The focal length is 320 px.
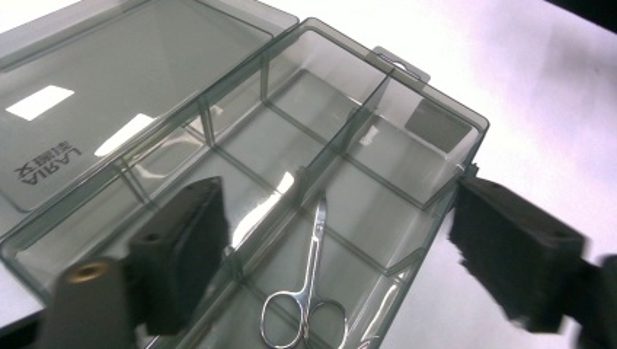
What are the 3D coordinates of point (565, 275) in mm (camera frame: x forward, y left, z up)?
(63, -52, -20)

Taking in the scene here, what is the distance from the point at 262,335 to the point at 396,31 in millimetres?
263

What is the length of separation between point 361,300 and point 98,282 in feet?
0.430

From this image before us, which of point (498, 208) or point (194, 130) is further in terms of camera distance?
point (194, 130)

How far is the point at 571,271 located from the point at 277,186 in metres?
0.142

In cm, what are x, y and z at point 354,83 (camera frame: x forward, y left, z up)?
(21.9, -3.1, 6.3)

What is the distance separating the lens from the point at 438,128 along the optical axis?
20.2 cm

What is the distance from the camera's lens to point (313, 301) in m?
0.157

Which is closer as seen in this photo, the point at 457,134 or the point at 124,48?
the point at 457,134

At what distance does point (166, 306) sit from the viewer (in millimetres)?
65

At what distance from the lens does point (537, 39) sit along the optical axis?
312mm

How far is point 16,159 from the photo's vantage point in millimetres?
168

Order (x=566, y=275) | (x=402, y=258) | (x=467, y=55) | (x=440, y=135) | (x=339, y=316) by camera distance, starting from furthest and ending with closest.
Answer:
(x=467, y=55), (x=440, y=135), (x=402, y=258), (x=339, y=316), (x=566, y=275)

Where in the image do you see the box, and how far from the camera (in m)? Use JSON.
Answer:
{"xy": [450, 102], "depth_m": 0.189}

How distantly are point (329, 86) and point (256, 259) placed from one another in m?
0.135

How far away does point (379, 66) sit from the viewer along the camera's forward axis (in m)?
0.196

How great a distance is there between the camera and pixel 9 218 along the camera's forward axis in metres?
0.153

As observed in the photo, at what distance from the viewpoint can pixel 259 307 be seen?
152mm
